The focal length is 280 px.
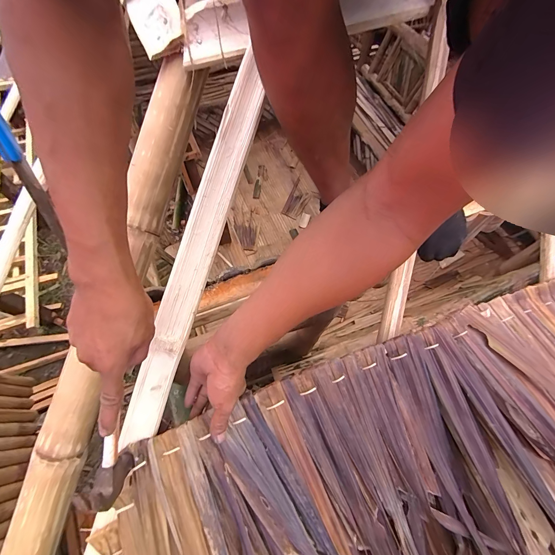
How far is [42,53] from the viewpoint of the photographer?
190 millimetres

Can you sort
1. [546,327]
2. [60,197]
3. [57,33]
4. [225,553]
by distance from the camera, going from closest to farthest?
1. [57,33]
2. [60,197]
3. [225,553]
4. [546,327]

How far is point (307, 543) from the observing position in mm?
365

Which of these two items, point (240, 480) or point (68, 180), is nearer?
point (68, 180)

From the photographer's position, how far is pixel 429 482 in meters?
0.40

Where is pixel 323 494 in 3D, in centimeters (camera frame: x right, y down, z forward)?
(6.0, 28.7, 37.1)

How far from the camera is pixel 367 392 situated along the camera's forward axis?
406mm

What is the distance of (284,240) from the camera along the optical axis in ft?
8.96

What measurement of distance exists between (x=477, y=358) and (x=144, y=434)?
0.48 metres

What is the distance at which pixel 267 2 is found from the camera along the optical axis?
227mm

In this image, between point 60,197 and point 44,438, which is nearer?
point 60,197

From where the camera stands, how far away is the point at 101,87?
0.712ft

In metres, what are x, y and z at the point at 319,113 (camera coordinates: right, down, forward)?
(0.049, -0.192, 0.329)

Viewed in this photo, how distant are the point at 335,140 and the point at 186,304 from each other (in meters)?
0.30

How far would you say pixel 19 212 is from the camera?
0.43 metres

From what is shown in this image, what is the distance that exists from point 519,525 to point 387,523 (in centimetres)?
18.1

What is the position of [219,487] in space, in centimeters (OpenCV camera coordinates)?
(-7.7, 27.8, 37.2)

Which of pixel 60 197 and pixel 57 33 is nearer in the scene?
pixel 57 33

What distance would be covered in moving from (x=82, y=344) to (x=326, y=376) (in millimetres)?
299

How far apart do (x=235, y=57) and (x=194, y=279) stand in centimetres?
31.2

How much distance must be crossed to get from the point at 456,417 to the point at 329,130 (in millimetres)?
435

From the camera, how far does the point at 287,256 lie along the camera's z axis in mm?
280

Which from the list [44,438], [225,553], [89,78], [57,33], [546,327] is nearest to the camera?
[57,33]
